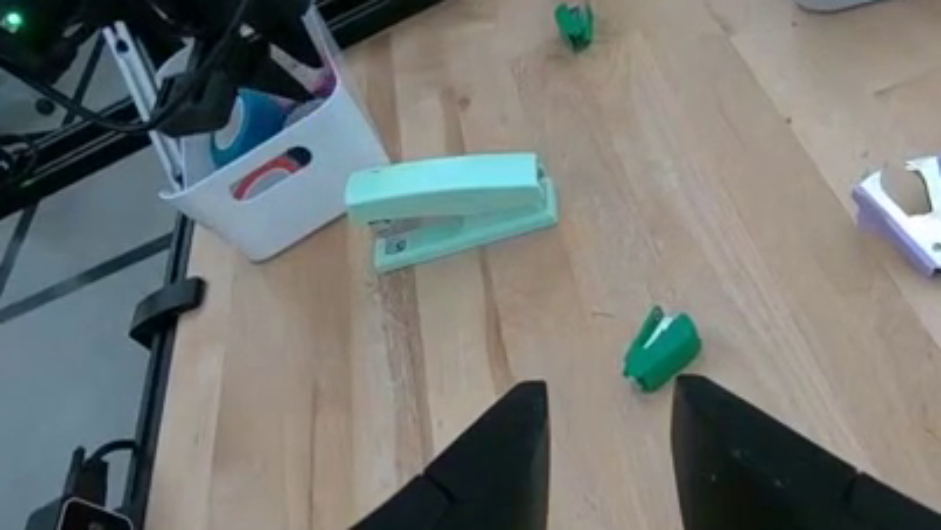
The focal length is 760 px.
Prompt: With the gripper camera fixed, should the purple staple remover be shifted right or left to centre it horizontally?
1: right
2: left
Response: 2

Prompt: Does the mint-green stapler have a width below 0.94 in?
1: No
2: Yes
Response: 1

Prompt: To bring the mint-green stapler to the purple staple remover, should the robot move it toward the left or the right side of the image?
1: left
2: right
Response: 2

